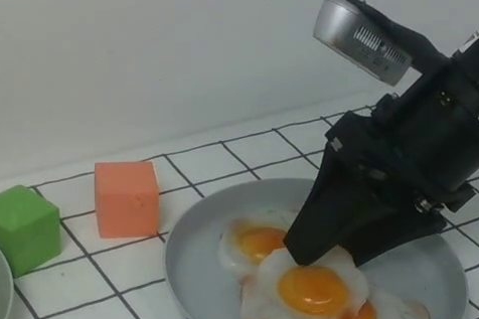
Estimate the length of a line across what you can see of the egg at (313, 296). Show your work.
Real size ≈ 7.4 cm
Edges: (242, 296), (367, 296)
Size in pixels = 367 - 242 = 125 px
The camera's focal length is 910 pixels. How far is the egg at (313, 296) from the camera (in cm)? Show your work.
Depth = focal length × real size / size in pixels = 910 × 7.4 / 125 = 53.9 cm
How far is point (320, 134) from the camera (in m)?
0.709
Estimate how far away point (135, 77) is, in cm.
61.9
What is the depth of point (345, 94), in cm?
75.3
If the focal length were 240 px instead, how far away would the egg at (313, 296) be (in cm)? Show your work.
Depth = focal length × real size / size in pixels = 240 × 7.4 / 125 = 14.2 cm
